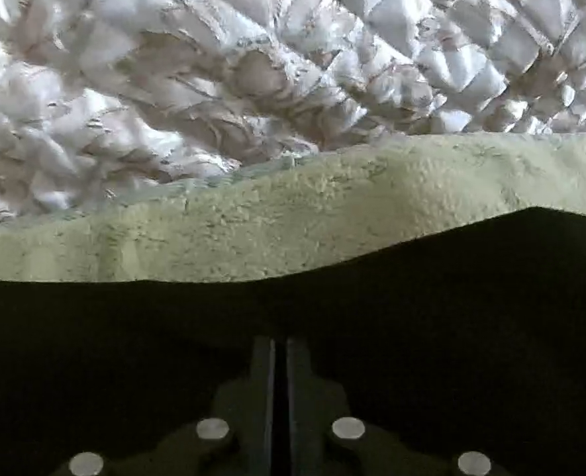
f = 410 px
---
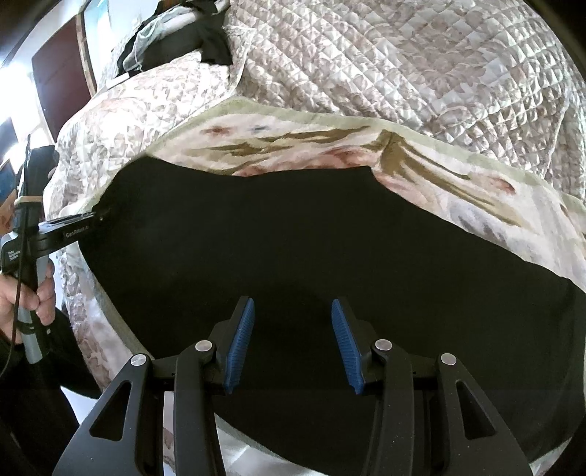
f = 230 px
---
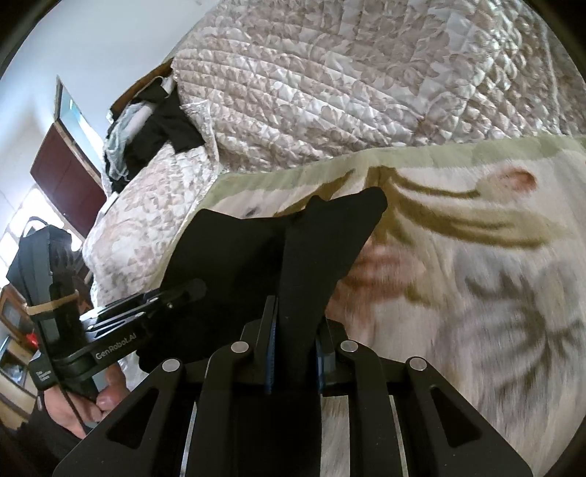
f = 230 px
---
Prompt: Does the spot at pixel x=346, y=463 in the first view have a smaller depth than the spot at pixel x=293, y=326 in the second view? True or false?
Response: True

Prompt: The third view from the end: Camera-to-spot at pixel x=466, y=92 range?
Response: 8 in

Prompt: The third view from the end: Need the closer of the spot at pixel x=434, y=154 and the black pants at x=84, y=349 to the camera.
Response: The black pants at x=84, y=349

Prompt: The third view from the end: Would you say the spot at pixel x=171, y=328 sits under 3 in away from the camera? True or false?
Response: False

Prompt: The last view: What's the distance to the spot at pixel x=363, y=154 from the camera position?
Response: 13 in

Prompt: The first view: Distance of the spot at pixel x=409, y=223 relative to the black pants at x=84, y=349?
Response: 5 in

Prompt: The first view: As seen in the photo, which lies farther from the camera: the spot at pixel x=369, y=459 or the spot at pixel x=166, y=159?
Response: The spot at pixel x=166, y=159

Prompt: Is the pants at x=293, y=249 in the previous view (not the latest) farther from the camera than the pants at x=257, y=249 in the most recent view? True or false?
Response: False

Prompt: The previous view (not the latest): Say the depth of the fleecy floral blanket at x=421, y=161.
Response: 11 in

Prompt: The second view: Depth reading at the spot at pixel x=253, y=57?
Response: 16 in

